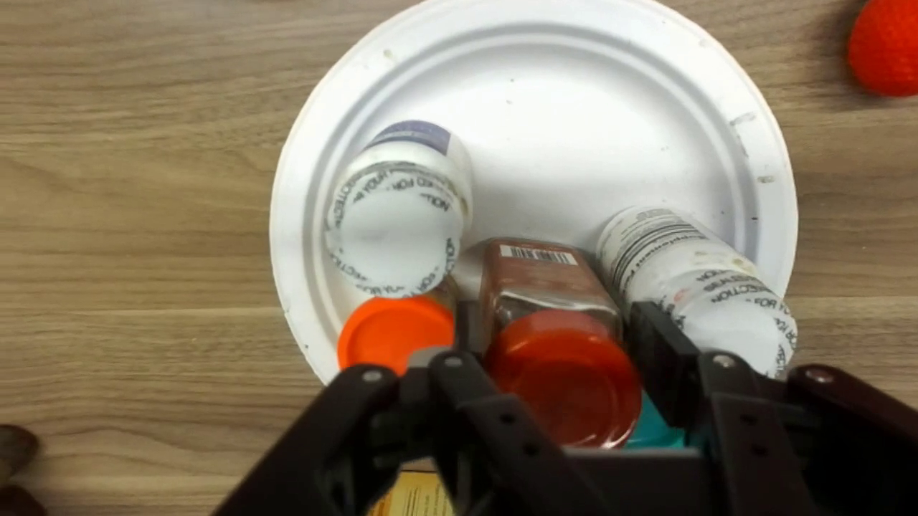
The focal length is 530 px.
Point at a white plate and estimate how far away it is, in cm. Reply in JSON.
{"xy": [604, 110], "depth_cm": 21.5}
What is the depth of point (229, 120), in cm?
22.6
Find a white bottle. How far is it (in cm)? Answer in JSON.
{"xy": [399, 212], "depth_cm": 14.7}
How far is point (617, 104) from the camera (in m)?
0.214
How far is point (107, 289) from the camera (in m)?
0.259
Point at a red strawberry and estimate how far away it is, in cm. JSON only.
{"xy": [884, 34], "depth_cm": 17.7}
